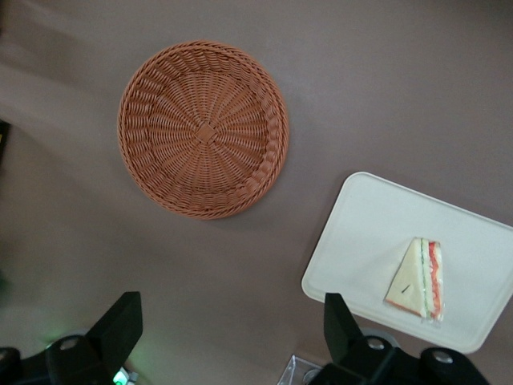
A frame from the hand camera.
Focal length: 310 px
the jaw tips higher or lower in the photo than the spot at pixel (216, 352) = higher
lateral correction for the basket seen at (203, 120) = left
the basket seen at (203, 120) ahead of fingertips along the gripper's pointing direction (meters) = 0.410
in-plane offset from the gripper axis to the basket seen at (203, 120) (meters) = left by 0.082, up by 0.120
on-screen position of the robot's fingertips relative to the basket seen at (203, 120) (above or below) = below
